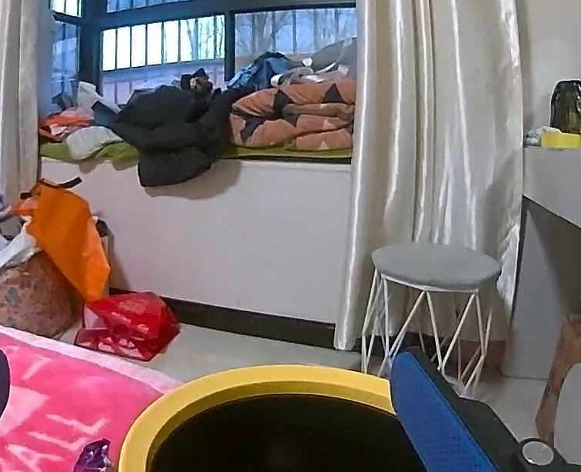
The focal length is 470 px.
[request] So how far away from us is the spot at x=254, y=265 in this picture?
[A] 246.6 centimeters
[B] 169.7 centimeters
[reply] B
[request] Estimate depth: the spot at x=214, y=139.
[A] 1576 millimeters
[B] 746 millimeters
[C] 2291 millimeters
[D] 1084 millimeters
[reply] A
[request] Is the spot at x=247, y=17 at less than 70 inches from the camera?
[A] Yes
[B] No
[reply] B
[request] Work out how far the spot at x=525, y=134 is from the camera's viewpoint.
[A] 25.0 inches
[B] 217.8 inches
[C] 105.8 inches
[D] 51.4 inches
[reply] D
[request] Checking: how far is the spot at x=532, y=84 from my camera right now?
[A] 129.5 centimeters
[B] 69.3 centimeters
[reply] A
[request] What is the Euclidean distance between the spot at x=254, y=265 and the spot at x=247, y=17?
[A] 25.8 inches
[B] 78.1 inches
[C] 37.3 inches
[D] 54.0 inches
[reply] D
